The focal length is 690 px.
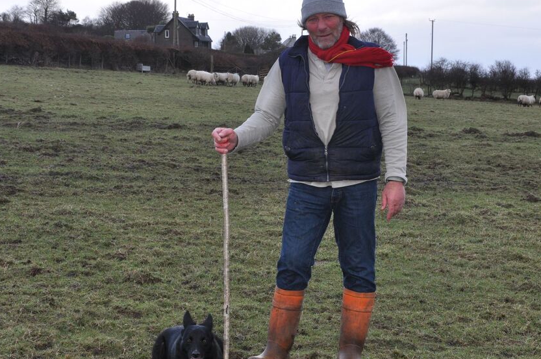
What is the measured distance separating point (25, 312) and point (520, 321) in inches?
151

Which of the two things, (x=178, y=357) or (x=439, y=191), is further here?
(x=439, y=191)

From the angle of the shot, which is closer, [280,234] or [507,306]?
[507,306]

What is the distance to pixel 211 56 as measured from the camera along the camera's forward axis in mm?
49264

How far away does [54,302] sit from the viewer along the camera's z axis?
5.45 m

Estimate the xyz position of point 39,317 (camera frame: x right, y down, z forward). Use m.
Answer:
(-1.72, 1.03, 5.13)

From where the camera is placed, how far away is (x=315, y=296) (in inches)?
229

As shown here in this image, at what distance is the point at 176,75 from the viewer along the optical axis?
43768mm

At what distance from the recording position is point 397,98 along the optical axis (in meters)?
4.18

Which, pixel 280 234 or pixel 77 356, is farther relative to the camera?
pixel 280 234

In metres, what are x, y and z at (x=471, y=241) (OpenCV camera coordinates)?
(2.34, 0.72, 7.93)

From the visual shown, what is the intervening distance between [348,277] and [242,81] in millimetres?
39305

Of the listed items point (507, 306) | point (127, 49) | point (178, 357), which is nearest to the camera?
point (178, 357)

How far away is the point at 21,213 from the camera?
8.31 meters

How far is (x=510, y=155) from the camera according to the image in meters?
14.8

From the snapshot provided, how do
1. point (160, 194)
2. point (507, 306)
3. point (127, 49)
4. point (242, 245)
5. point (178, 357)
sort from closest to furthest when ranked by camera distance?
point (178, 357), point (507, 306), point (242, 245), point (160, 194), point (127, 49)

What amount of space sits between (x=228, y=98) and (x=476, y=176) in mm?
16597

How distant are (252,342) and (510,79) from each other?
47.6 m

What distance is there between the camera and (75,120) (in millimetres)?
15757

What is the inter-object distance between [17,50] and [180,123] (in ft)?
83.5

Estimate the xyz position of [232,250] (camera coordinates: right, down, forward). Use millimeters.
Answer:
(-396, 745, 7215)

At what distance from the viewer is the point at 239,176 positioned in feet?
38.1

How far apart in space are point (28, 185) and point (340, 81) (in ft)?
23.0
